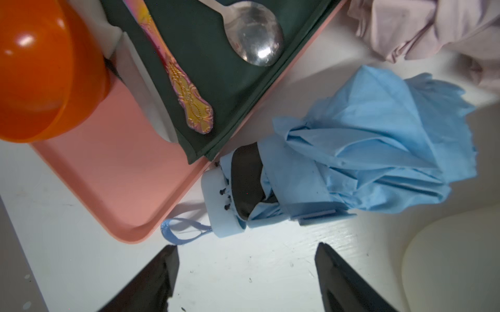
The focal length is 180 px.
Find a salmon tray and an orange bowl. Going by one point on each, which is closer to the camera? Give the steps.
Salmon tray: pixel (107, 175), depth ≈ 18.6 cm
Orange bowl: pixel (40, 67), depth ≈ 14.9 cm
Comparison: 14.9 < 18.6
Answer: orange bowl
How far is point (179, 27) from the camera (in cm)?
14.9
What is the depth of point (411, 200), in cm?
8.7
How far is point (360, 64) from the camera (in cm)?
13.7
